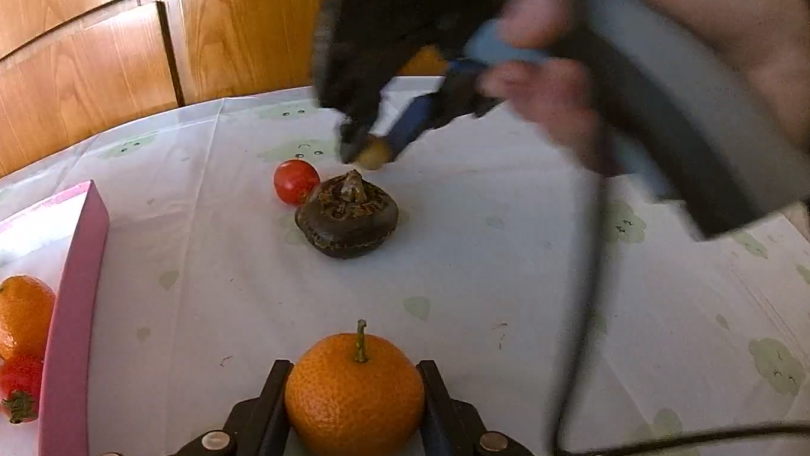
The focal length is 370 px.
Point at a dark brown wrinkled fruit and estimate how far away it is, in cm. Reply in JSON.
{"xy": [347, 216], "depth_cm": 16.3}
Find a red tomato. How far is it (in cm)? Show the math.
Location: (296, 181)
Edge pixels: (278, 198), (309, 163)
Size in the image = √((309 - 278)² + (198 - 163)²) = 47 px
True size ≈ 2.6 cm
Distance = focal length × true size / size in the image = 370 × 2.6 / 47 = 20.5 cm
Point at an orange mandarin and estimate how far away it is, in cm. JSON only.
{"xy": [355, 406], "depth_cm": 8.7}
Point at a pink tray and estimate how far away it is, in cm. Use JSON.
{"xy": [74, 313], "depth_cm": 12.2}
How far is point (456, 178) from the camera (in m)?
0.23
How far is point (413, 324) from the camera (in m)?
0.14
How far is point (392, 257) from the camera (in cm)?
17.2
